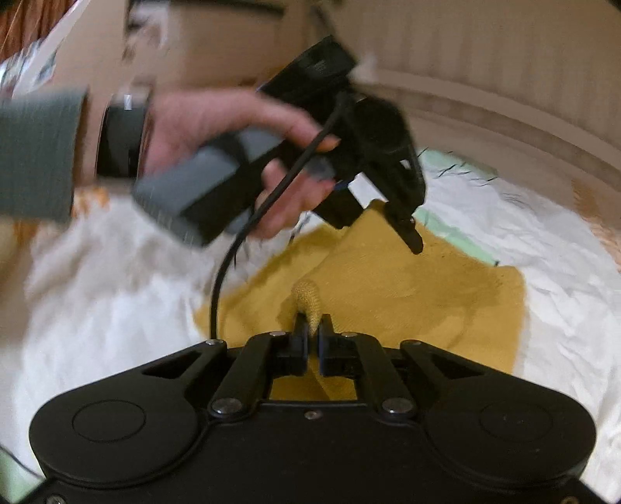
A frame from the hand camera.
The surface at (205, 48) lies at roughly 84.1 cm from the camera.
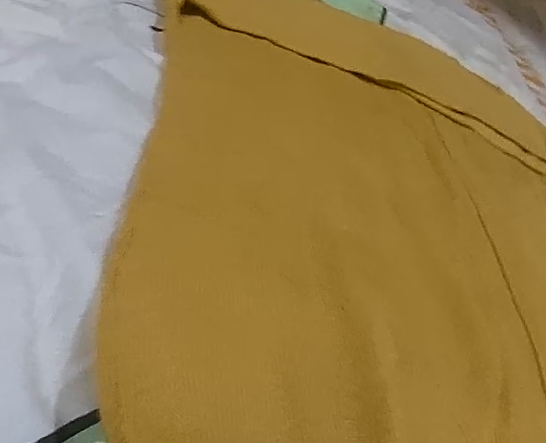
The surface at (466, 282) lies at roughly 27.1 cm from the camera.
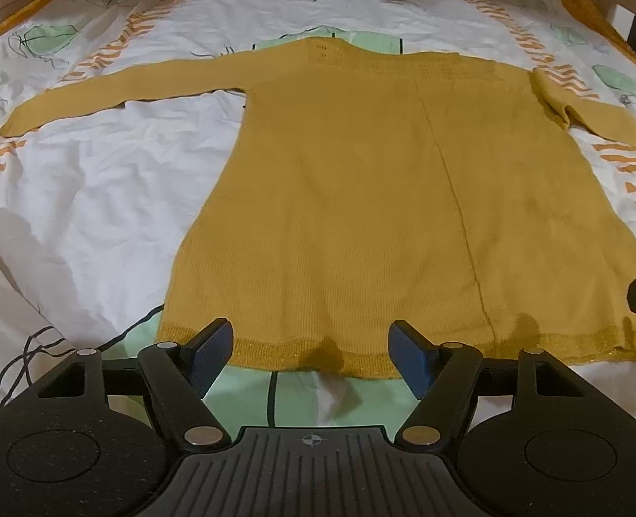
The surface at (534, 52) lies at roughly 54.8 cm from the camera.
